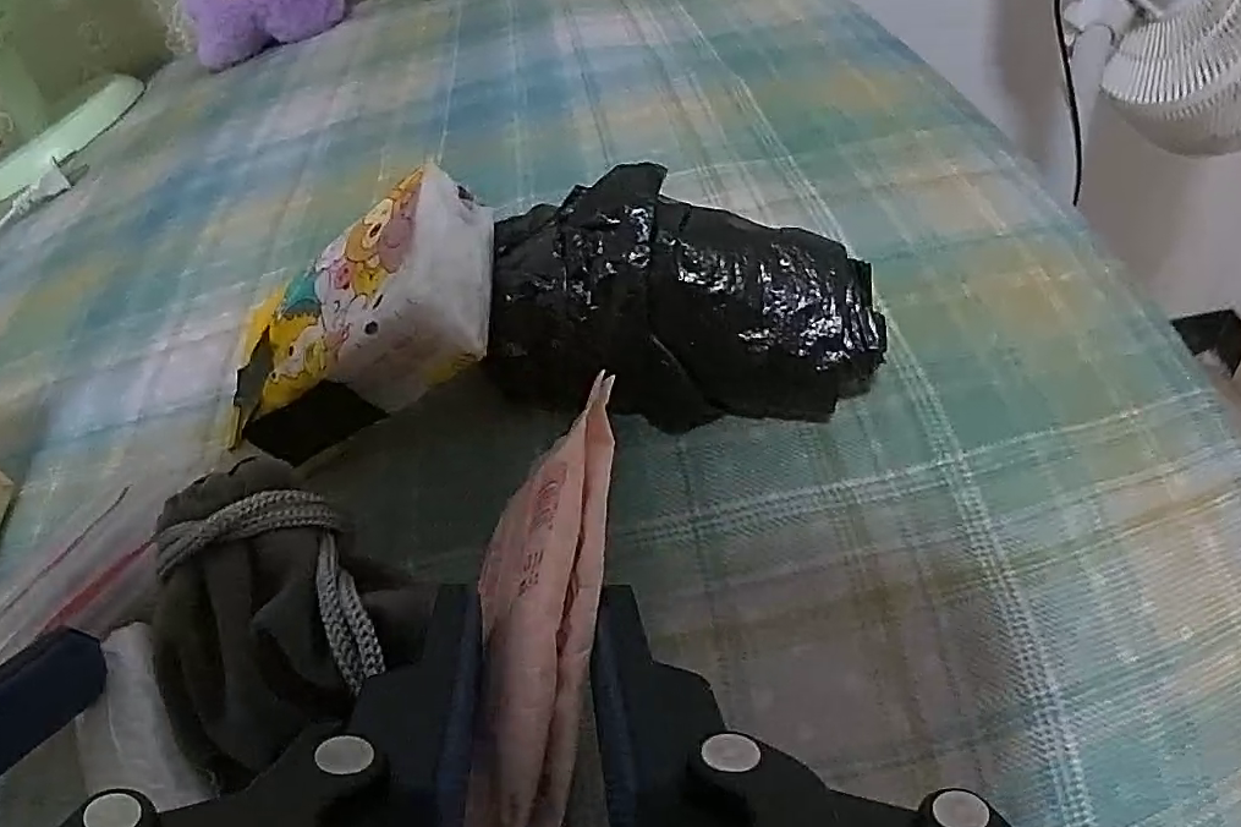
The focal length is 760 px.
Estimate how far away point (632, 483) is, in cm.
16.2
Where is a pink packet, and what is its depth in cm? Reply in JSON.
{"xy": [539, 580], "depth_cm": 11.4}
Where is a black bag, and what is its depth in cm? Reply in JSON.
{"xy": [709, 315], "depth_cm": 15.0}
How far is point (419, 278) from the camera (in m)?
0.14
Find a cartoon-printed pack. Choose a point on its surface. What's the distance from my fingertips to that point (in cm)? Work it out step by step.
Where the fingertips would meet: pixel (536, 629), depth ≈ 12.9 cm
Cartoon-printed pack: pixel (390, 315), depth ≈ 14.5 cm
Ahead = object depth - fingertip depth = 14.5 - 12.9 = 1.6 cm
Right of the fingertips ≈ -2.8 cm
Down from the fingertips ≈ -5.7 cm
Total distance = √(ahead² + right² + down²) = √(1.6² + (-2.8)² + (-5.7)²) = 6.5 cm
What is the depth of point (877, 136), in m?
0.23
